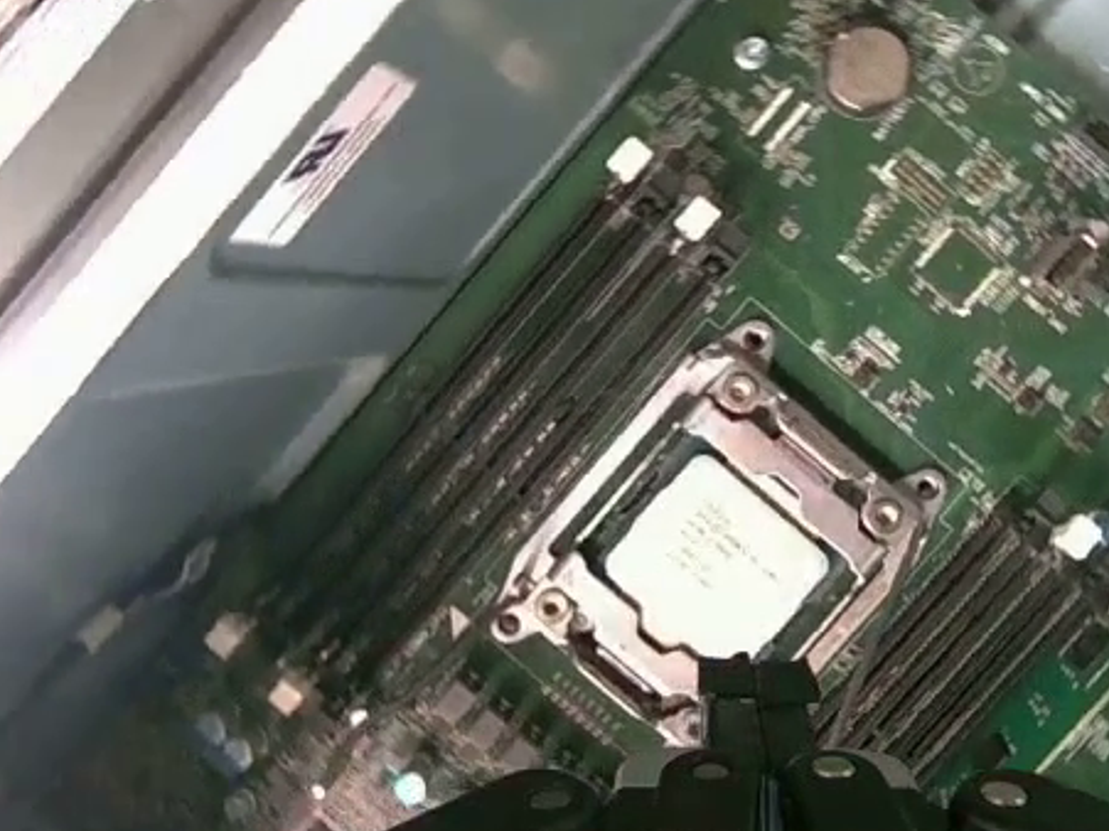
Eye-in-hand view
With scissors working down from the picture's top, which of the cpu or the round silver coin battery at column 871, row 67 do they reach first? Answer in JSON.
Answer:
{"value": "the round silver coin battery"}
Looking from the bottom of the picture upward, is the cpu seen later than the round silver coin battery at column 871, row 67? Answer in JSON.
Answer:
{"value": "no"}
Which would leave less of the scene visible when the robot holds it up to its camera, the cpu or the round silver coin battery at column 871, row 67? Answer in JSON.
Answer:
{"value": "the cpu"}
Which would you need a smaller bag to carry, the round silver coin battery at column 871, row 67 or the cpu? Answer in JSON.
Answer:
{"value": "the round silver coin battery"}
